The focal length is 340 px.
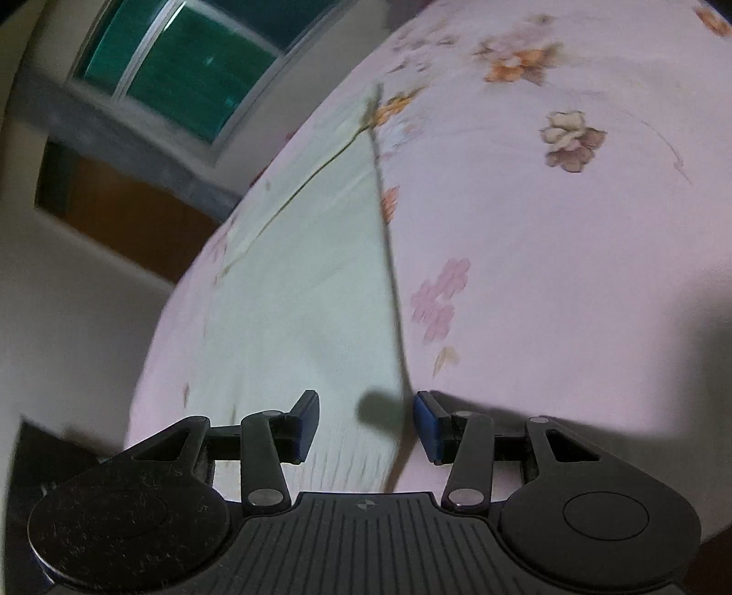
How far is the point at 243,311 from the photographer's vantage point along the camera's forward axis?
0.42 metres

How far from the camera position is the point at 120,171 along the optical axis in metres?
1.83

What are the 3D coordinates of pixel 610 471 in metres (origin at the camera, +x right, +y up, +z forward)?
(0.053, -0.034, 0.055)

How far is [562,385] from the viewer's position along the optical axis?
11.5 cm

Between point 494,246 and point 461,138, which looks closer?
point 494,246

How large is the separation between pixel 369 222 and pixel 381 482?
7.87 inches

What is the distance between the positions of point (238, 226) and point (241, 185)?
1.75 m

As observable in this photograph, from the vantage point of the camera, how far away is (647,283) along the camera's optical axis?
99 millimetres

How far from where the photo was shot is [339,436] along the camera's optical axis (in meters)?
0.19

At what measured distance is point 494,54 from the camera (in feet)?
0.80

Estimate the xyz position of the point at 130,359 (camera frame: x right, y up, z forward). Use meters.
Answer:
(-1.829, -0.333, 2.158)

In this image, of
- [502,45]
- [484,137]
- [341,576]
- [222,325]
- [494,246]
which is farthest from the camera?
[222,325]

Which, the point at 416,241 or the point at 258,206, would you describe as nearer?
the point at 416,241

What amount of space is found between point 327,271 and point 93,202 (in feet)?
9.31

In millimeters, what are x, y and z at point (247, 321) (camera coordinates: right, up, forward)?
(-142, -6, 390)

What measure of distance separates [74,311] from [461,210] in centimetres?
289.7

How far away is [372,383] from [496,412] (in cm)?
8.0

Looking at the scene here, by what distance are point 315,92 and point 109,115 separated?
1.45m

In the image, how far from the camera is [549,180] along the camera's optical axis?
153 millimetres

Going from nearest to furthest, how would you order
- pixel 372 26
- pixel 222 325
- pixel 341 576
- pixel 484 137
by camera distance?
pixel 341 576 < pixel 484 137 < pixel 222 325 < pixel 372 26

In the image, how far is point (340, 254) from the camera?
0.29 metres

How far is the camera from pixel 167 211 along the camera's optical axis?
2.17 meters

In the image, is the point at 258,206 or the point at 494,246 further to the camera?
the point at 258,206
